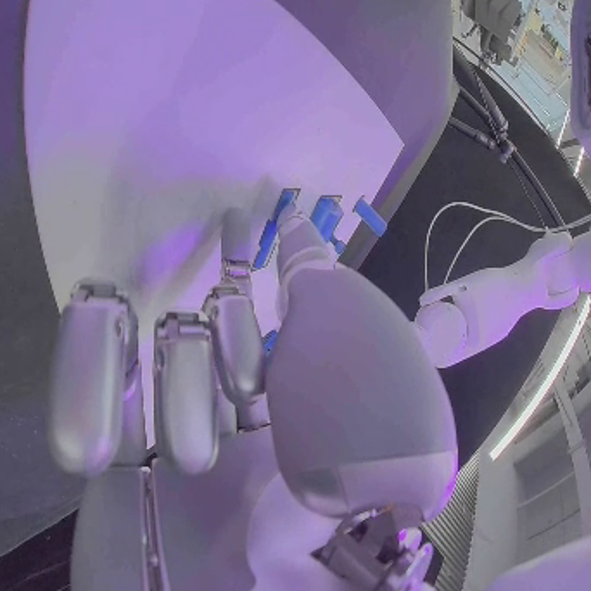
Compare the depth of the spot at (66, 246) and the spot at (336, 38). Which is farther?
the spot at (336, 38)
Distance of the spot at (325, 82) from the lens?
0.115 meters
Please compare the spot at (417, 75) and the spot at (94, 206) and say which is nearer to the camera.
the spot at (94, 206)
Compare the spot at (159, 298) with the spot at (396, 177): which one is closer to the camera?
the spot at (159, 298)
Kindly provide the distance between the spot at (66, 246) and the spot at (396, 177).
0.466 meters
